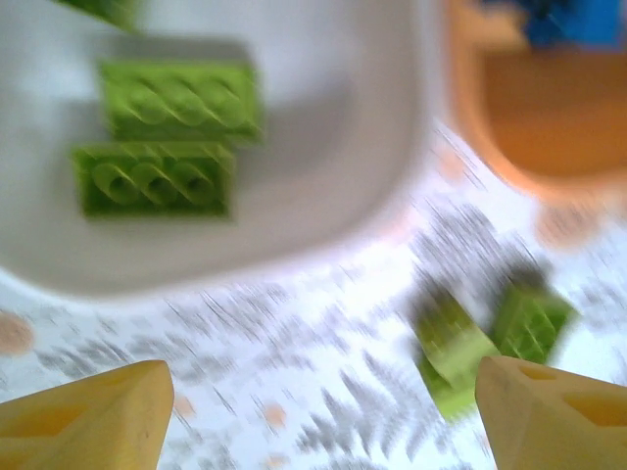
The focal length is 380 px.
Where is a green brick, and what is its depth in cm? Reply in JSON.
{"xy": [133, 178], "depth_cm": 15.7}
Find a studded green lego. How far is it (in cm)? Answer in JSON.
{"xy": [532, 317], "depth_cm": 20.6}
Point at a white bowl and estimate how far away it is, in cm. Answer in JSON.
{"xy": [345, 66], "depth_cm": 16.8}
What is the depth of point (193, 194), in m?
0.16
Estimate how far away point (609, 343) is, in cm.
24.6
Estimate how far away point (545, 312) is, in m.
0.21
